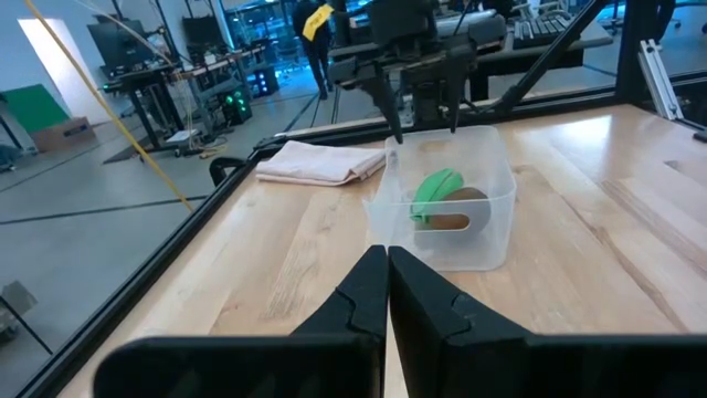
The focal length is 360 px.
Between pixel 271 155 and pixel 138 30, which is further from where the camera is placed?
pixel 138 30

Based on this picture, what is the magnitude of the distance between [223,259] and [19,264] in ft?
9.89

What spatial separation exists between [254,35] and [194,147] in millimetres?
1626

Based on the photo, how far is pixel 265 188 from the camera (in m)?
0.63

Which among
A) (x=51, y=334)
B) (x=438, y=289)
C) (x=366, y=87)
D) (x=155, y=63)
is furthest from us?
(x=155, y=63)

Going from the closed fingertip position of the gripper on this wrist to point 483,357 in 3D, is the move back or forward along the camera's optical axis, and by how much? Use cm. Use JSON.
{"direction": "back", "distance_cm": 6.4}

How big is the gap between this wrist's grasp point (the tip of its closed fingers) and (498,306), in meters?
0.23

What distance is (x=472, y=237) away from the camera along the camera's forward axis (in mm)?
325

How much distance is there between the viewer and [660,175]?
0.43 metres

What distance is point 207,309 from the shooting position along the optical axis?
36.9 centimetres

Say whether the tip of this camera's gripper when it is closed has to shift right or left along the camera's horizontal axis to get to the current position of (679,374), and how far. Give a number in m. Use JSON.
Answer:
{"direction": "right", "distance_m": 0.023}

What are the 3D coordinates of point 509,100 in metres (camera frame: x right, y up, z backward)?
(0.297, 0.199, -0.689)

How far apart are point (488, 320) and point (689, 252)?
36.6 centimetres

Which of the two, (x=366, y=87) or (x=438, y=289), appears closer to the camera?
(x=438, y=289)

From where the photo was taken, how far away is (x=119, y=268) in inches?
86.07

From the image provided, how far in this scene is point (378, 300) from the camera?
0.233ft

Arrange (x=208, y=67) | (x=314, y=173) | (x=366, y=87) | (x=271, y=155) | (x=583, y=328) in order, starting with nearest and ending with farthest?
(x=583, y=328) → (x=366, y=87) → (x=314, y=173) → (x=271, y=155) → (x=208, y=67)

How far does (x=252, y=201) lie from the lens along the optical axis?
58.6cm

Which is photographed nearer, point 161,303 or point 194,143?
point 161,303

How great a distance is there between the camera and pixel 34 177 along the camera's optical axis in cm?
451.0

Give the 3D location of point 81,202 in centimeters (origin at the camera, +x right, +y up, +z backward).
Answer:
(-261.2, -0.1, -335.8)

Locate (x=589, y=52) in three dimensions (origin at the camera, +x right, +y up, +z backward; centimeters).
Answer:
(61.6, 39.7, -93.6)

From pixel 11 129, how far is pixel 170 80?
2530mm

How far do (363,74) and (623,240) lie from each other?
30.1 centimetres

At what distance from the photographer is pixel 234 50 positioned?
439.7 cm

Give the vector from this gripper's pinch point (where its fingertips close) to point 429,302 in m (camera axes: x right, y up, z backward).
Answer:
(0.004, -0.001, 0.039)

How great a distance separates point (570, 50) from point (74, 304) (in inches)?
98.82
